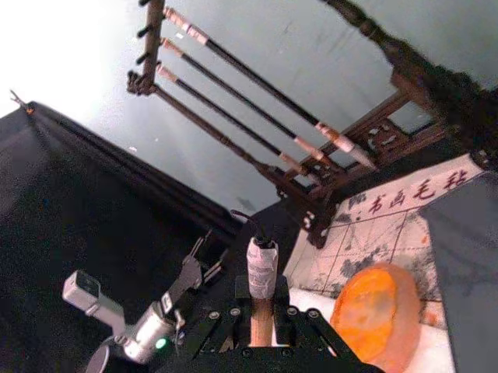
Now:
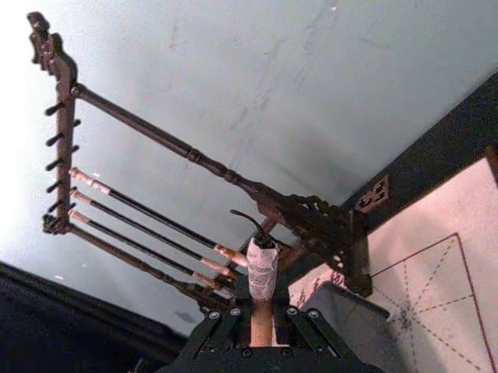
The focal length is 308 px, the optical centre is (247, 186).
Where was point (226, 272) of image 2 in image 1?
[320, 157]
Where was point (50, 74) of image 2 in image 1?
out of view
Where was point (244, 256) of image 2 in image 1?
[349, 141]
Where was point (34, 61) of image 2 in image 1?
out of view
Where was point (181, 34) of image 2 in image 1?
out of view
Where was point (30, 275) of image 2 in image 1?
[108, 142]
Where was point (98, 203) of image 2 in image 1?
[190, 58]
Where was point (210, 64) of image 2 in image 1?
out of view
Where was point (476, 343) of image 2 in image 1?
out of view
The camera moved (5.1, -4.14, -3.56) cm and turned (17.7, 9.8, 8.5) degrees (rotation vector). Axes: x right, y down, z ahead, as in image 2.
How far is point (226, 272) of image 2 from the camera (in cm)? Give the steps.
Same point in image 1: (320, 157)
Lens distortion: small
With the camera's turn undone = (320, 157) rotated by (-17.7, -9.8, -8.5) degrees = (269, 246)
Disparity in x = 269 − 226 = 43 px
Pixels from centre = 269 − 247 = 22 px
Depth = (focal length × move right − pixels from centre × move ahead) ÷ disparity = (308 × 5.1 − 22 × (-3.56)) ÷ 43 = (1570.8 − (-78.32)) ÷ 43 = 1649.12 ÷ 43 = 38.4 cm
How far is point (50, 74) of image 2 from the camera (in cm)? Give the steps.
Same point in image 1: out of view, so can't triangulate
Estimated depth ≈ 27.7 cm
